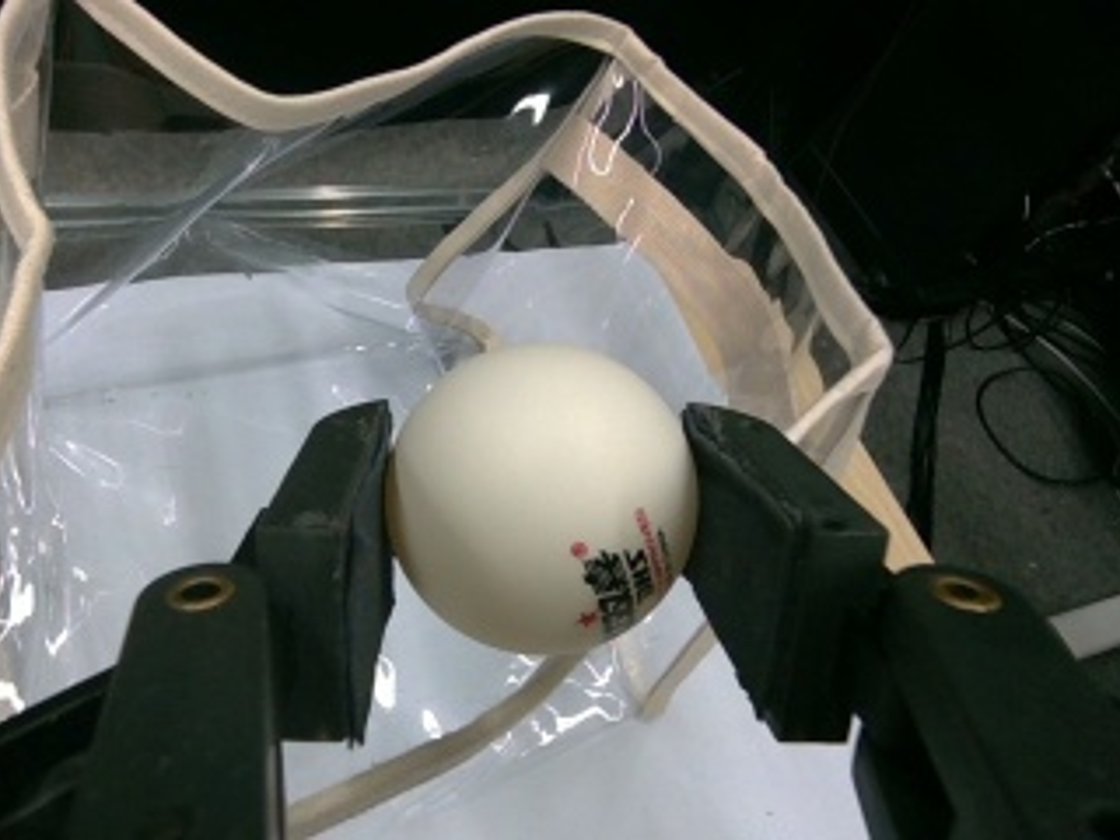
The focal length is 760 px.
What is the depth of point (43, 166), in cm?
24.3
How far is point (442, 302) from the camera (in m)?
0.379
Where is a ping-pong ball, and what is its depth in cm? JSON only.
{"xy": [540, 488], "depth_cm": 8.1}
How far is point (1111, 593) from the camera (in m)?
1.233
